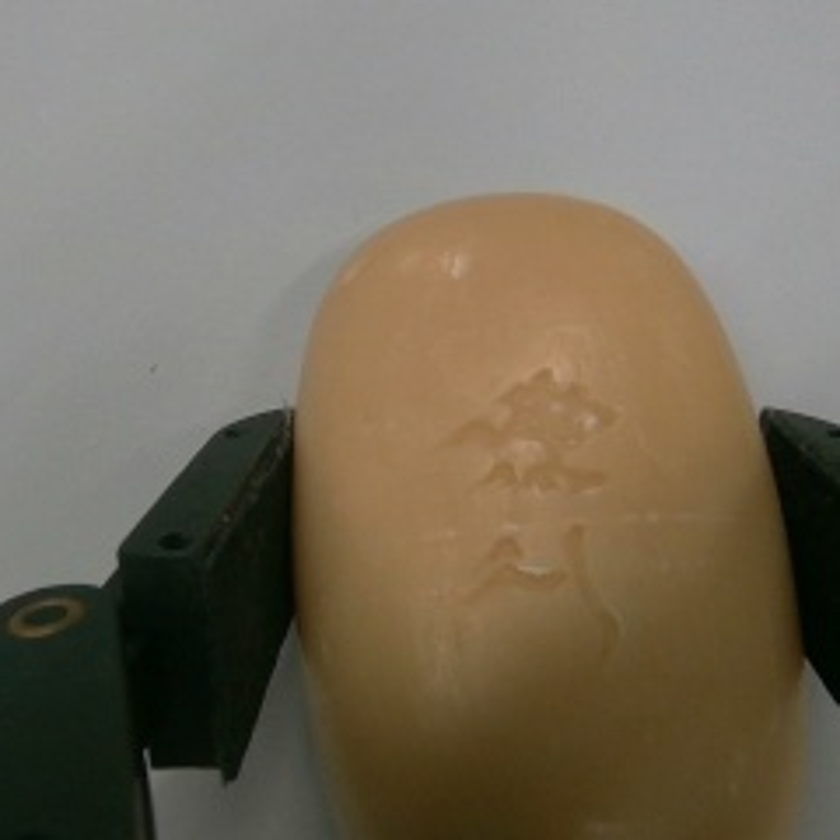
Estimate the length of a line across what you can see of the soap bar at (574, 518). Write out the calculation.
True size ≈ 5.1 cm
Opposite edges: (295, 518), (778, 518)
Size in pixels = 778 − 295 = 483 px
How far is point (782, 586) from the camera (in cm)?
7.9
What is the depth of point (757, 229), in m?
0.120
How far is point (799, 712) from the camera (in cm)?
7.7
